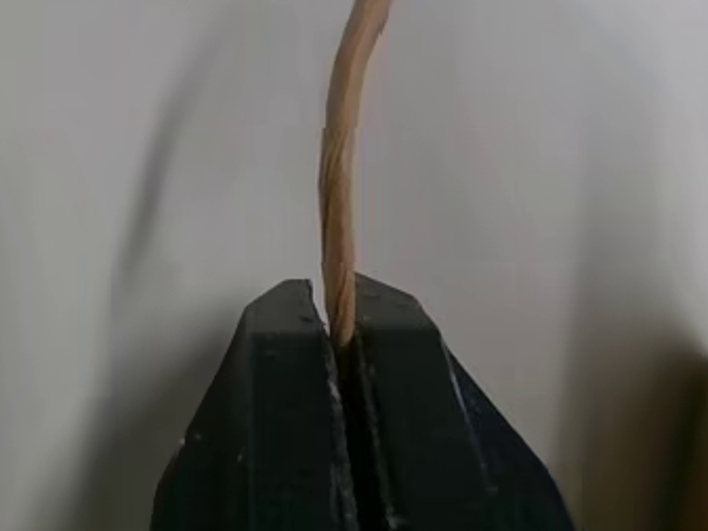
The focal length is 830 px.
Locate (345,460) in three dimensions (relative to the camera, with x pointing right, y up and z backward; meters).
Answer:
(-0.001, -0.015, -0.065)

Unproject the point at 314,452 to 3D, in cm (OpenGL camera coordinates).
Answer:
(-0.3, -1.5, -6.5)

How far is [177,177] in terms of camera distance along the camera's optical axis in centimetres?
10.3

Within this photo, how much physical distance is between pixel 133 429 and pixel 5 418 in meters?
0.016

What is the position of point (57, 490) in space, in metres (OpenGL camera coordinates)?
(-0.031, -0.024, -0.085)

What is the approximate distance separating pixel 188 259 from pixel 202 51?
0.029 m

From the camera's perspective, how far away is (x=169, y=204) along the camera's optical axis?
102 mm

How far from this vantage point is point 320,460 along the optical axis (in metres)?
0.065

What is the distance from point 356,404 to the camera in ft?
0.238

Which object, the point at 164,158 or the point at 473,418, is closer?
the point at 473,418

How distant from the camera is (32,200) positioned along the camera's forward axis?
8.7cm

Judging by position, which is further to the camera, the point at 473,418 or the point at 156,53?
the point at 156,53

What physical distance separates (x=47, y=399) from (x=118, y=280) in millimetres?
16

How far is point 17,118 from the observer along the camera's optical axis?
87mm

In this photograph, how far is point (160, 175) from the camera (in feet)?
0.332

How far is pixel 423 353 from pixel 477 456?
0.44 inches

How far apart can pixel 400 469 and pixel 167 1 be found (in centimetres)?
7.0

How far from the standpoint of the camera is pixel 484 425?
0.072 m

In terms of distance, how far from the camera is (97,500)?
0.293ft

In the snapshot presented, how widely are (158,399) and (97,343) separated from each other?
0.43 inches
